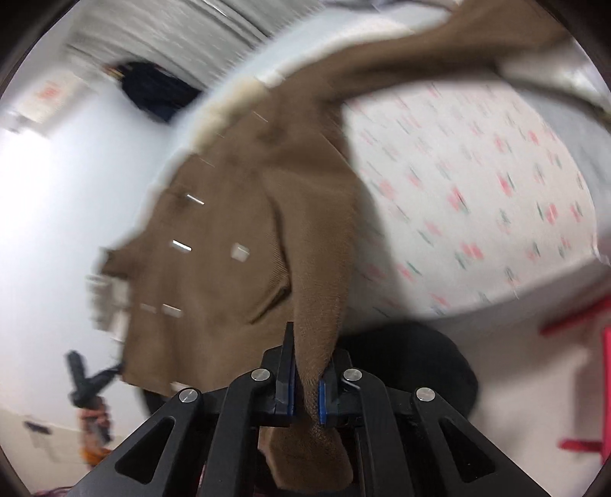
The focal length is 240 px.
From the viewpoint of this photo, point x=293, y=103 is 28.3 centimeters away.
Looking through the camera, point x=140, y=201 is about 150.5 centimeters away.
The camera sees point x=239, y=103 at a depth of 41.9 centimeters.
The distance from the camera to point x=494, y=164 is 13.6 centimeters.
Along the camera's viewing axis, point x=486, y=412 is 11.2 centimeters out.
